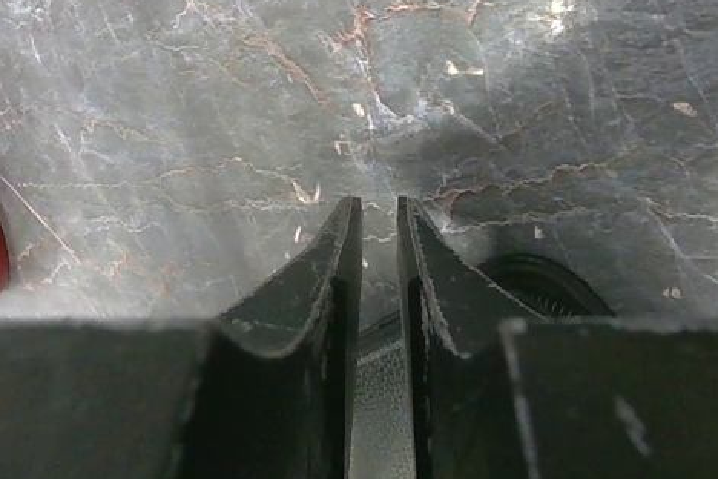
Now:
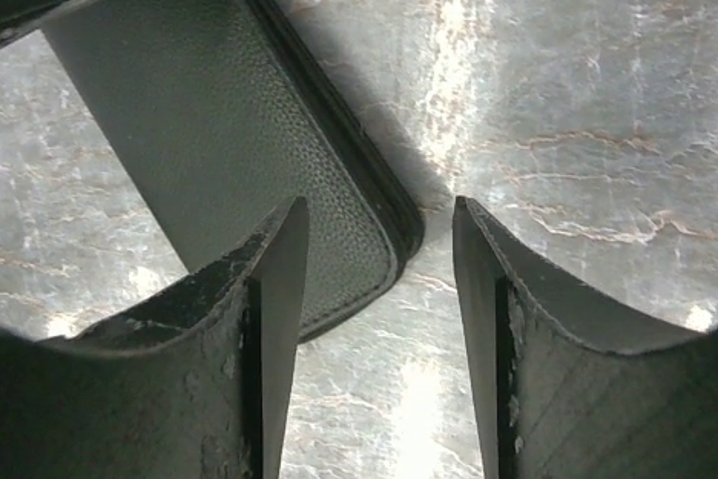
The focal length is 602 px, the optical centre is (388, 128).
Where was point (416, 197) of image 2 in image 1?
out of view
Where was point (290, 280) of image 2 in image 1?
on the gripper
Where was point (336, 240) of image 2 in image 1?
out of view
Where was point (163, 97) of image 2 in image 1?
out of view
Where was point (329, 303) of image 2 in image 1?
out of view
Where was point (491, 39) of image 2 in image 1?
out of view
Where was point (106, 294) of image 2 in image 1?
out of view
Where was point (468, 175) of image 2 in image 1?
out of view
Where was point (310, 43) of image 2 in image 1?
out of view
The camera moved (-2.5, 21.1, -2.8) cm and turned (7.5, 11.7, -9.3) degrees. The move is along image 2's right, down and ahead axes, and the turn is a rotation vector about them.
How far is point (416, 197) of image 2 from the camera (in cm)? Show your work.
In image 1: out of view, so can't triangulate
Depth by eye ≈ 22.3 cm
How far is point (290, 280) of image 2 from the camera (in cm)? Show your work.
In image 1: it moves with the camera, so can't triangulate
Depth by eye ≈ 12.2 cm
